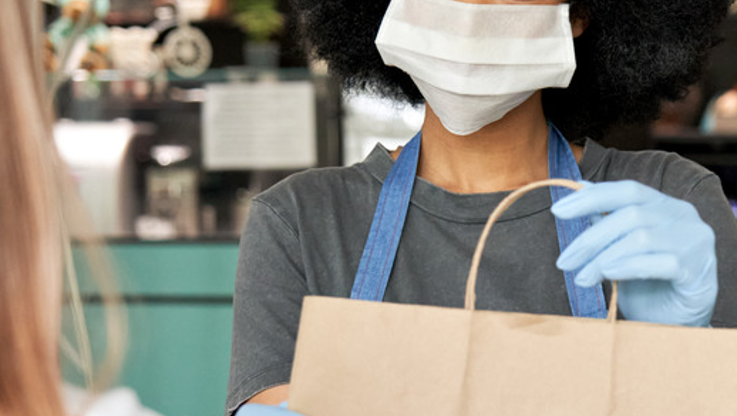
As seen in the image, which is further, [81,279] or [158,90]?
[158,90]

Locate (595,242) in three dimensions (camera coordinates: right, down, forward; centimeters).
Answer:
(19, 3, 104)

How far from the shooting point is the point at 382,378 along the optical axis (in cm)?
101

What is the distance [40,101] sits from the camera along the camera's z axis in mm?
700

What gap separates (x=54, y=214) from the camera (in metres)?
0.70

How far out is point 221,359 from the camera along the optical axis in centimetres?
332

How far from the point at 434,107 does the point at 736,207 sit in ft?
8.54

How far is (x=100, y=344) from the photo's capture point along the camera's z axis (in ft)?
9.94

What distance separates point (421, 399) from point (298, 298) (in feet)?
0.98

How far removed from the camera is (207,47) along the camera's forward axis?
3675 mm

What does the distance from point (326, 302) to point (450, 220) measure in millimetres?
298

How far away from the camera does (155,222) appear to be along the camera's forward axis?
3517 mm

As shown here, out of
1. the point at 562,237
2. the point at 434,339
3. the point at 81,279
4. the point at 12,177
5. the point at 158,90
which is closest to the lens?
the point at 12,177

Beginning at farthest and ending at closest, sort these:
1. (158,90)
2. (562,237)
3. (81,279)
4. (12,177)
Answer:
1. (158,90)
2. (81,279)
3. (562,237)
4. (12,177)

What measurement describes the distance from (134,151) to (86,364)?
113 inches

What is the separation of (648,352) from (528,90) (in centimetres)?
42

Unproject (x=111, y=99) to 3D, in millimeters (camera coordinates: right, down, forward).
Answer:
(-729, -311, 3604)

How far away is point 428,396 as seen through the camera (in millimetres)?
999

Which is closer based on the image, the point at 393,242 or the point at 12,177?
the point at 12,177

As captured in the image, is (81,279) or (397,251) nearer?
(397,251)

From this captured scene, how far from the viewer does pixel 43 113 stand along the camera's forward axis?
0.70 m

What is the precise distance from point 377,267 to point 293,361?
0.18 metres

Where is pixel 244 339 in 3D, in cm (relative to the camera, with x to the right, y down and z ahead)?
(-12, 13, 125)
